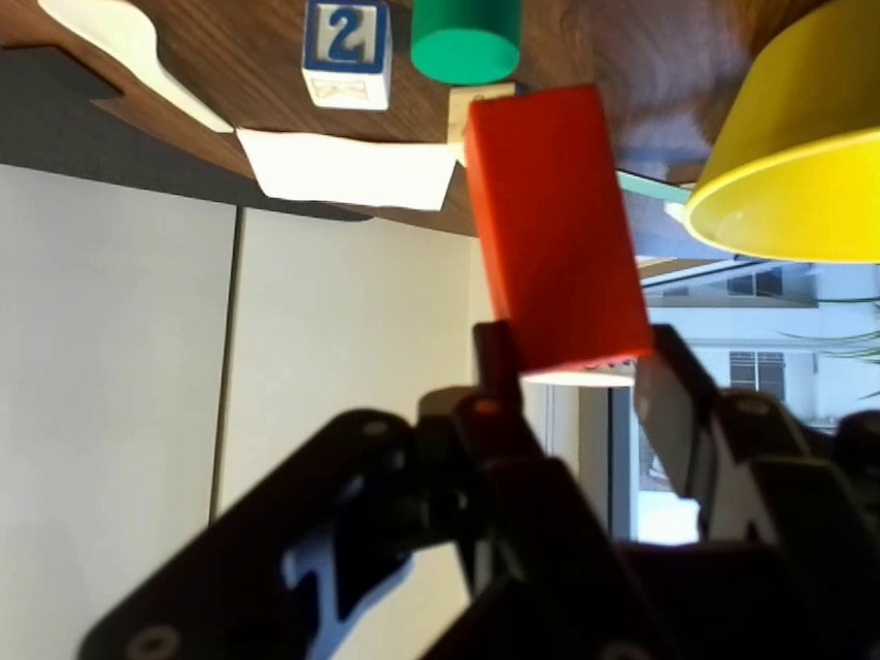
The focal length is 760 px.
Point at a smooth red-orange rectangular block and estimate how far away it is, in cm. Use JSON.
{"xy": [542, 182], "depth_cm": 16.1}
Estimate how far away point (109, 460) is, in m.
1.59
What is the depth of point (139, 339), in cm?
162.4
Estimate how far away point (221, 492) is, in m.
1.67
